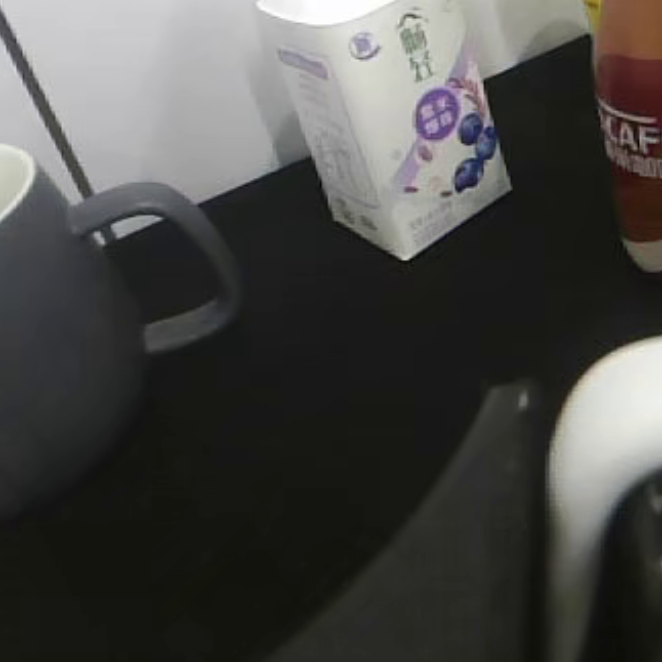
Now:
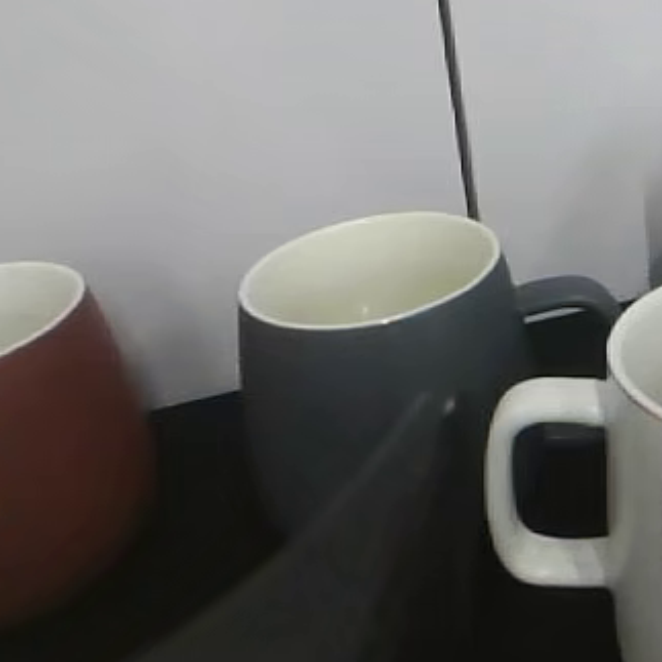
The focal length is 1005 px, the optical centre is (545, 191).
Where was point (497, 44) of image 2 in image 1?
out of view
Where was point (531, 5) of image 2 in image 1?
out of view
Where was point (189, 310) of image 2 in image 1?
out of view
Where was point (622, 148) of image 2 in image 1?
[206, 28]
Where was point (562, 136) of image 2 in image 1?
[134, 27]
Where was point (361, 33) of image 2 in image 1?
out of view
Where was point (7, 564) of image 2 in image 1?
out of view
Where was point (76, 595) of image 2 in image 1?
out of view
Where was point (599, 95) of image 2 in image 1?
out of view
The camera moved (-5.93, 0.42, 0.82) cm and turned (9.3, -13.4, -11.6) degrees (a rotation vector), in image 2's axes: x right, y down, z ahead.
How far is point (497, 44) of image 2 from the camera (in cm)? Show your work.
Match in image 1: out of view, so can't triangulate
Depth by eye ≈ 38.5 cm
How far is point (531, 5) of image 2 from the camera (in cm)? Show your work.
Match in image 1: out of view, so can't triangulate
Depth by eye ≈ 38.4 cm
